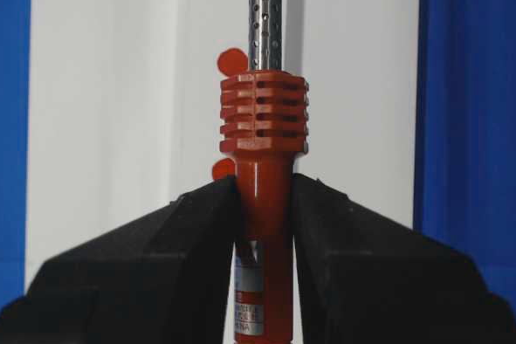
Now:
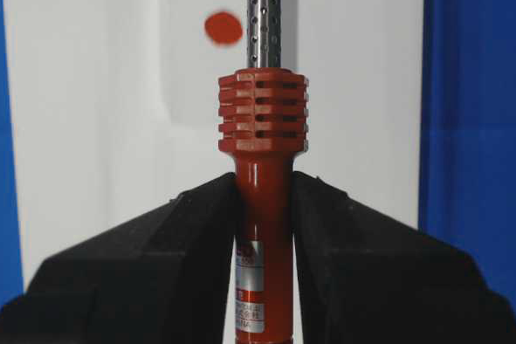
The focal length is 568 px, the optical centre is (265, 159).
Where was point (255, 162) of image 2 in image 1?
moved
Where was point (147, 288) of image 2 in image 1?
on the gripper
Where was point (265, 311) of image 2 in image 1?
moved
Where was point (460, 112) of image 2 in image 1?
[445, 239]
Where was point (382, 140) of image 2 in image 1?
hidden
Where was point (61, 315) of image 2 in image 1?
on the gripper
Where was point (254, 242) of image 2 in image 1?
moved
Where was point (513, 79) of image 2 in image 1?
[495, 208]
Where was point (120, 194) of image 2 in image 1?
hidden
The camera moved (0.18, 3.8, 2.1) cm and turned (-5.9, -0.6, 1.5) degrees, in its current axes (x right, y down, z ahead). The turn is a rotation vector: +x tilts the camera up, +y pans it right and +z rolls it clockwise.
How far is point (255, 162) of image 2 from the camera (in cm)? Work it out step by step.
Same point in image 1: it moved, so can't triangulate
Depth: about 15.3 cm
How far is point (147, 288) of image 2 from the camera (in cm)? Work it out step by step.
Same point in image 1: it moves with the camera, so can't triangulate
Depth: about 7.6 cm
